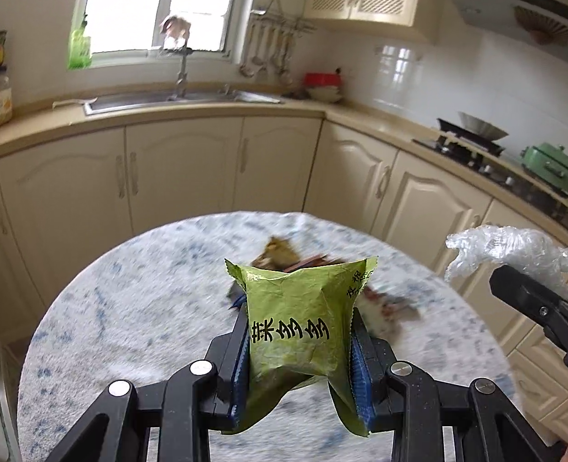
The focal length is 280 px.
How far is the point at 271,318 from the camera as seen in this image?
0.09 metres

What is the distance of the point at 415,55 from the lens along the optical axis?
1.38 metres

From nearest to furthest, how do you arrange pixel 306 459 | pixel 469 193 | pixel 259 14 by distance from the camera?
pixel 306 459 → pixel 469 193 → pixel 259 14

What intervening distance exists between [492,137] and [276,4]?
1.37m

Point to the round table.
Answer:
(115, 334)

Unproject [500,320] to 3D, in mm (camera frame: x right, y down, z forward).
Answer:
(832, 340, 884)

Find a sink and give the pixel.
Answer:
(170, 100)

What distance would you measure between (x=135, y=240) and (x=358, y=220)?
1072 millimetres

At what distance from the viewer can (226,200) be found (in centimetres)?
118.5

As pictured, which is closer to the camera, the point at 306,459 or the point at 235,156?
the point at 306,459

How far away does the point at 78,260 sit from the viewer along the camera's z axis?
0.85m

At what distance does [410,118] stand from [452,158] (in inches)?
26.87

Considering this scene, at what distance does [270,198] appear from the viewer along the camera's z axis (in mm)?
1355

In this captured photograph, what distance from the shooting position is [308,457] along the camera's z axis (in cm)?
19.0

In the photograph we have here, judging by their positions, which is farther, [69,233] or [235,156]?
[235,156]

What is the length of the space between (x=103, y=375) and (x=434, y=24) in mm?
1860

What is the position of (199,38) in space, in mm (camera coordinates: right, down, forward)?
(-487, -1077, 1360)

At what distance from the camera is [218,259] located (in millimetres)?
398

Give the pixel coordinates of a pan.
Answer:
[477, 132]

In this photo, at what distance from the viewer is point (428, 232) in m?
1.07

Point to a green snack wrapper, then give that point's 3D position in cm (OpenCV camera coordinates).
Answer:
(298, 325), at (0.4, 3.0, 9.1)
